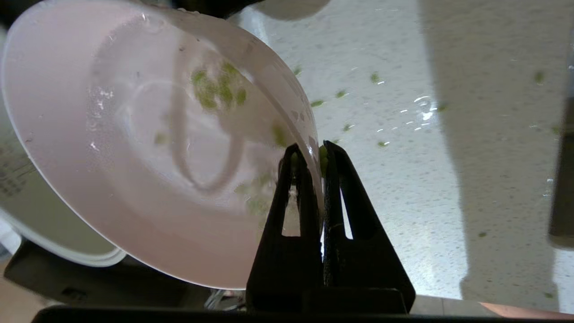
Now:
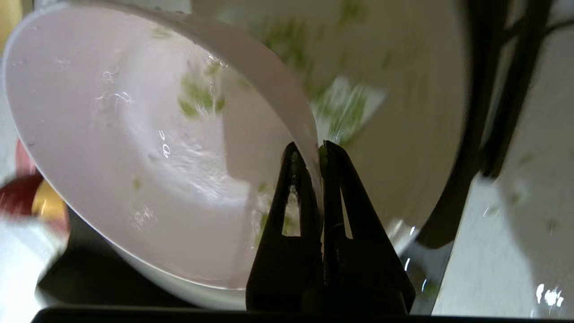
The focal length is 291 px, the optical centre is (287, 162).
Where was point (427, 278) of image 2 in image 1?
hidden
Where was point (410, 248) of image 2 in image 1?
hidden
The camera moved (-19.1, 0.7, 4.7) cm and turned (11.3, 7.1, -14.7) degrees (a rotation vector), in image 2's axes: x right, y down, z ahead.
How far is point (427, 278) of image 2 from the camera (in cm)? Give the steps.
Match in image 1: hidden, so can't triangulate
Estimated depth ≈ 31.3 cm
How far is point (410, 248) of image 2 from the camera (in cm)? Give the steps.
Match in image 1: hidden, so can't triangulate
Estimated depth ≈ 31.2 cm
